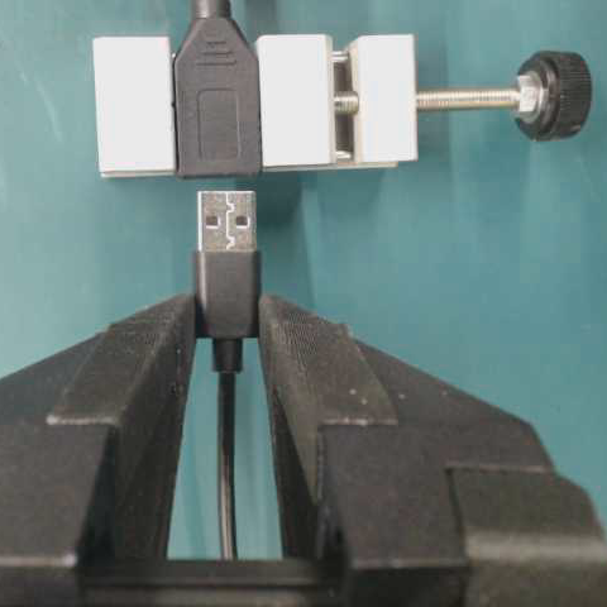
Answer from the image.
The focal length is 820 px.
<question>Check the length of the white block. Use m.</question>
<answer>0.027</answer>
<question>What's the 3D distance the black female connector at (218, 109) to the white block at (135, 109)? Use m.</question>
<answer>0.016</answer>
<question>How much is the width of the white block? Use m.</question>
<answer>0.015</answer>
